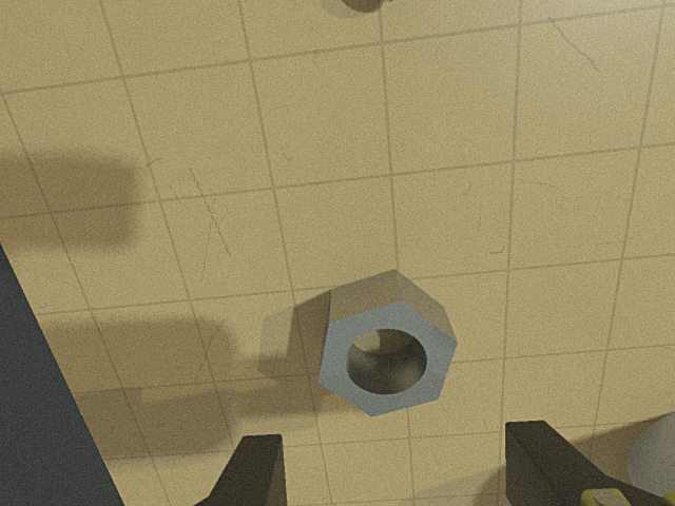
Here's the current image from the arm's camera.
nearer the camera? the nut located at <392, 370> or pixel <654, 99>
pixel <654, 99>
What's the distance to pixel <173, 5> from the camera position?
0.11m
how far apart the nut located at <392, 370> and pixel <455, 488>
0.08m
Please compare pixel <225, 239> and pixel <575, 425> and say which is nearer to the camera.
pixel <225, 239>
Which is farther from the spot the photo was taken from, pixel <307, 244> or pixel <455, 488>?
pixel <455, 488>
Can you measure pixel <225, 239> to pixel <173, 5>?
0.07m
Tell me how far into the scene pixel <159, 177> sits, measured from the camera.
0.13m
